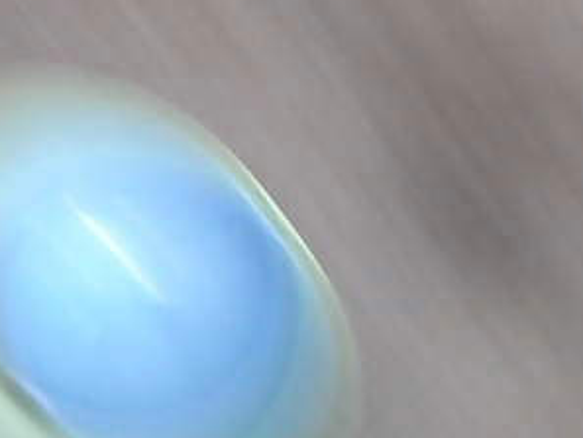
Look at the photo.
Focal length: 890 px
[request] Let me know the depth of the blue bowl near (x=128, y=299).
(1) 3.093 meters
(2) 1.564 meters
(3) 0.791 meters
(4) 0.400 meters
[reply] (4) 0.400 meters
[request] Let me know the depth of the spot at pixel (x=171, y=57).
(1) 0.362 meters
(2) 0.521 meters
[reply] (2) 0.521 meters
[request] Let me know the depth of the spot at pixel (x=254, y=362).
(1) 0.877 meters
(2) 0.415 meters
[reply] (2) 0.415 meters
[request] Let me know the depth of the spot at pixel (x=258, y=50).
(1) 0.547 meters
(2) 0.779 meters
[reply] (1) 0.547 meters
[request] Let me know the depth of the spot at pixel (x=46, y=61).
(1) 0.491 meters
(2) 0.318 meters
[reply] (1) 0.491 meters
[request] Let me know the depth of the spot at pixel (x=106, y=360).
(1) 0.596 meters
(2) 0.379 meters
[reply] (2) 0.379 meters
